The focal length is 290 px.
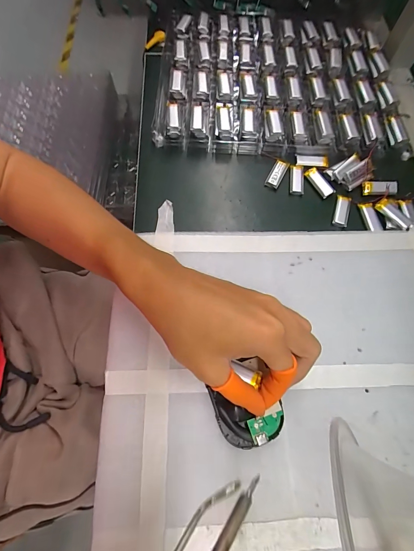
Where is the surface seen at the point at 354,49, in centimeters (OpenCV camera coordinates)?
(21.1, -32.4, 41.7)

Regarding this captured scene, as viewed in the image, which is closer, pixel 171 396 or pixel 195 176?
pixel 171 396

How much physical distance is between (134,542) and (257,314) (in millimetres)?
188

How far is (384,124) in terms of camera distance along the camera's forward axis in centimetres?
36.8

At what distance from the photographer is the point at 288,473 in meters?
0.233

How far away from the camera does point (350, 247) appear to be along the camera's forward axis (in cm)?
30.7

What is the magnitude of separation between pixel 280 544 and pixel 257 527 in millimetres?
19

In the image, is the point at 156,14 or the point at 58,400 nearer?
the point at 58,400

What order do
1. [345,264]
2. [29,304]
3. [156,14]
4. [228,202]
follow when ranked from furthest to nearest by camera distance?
[156,14] → [29,304] → [228,202] → [345,264]

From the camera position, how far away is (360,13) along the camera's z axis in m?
0.461

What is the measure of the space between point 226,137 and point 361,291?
0.748ft

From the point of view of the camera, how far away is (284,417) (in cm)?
24.7

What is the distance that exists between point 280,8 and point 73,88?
0.413 m

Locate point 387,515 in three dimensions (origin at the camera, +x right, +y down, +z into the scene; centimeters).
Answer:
(13.2, 17.6, 21.3)

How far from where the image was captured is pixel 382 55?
0.423 meters

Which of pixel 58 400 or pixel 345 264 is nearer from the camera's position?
pixel 345 264

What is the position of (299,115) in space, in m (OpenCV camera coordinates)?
(0.112, -0.195, 0.352)

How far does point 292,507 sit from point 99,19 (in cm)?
231.3

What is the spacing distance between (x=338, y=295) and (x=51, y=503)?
398mm

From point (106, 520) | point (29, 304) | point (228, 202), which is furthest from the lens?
point (29, 304)

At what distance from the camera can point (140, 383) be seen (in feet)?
0.816

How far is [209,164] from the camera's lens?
35.9cm

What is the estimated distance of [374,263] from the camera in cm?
29.9
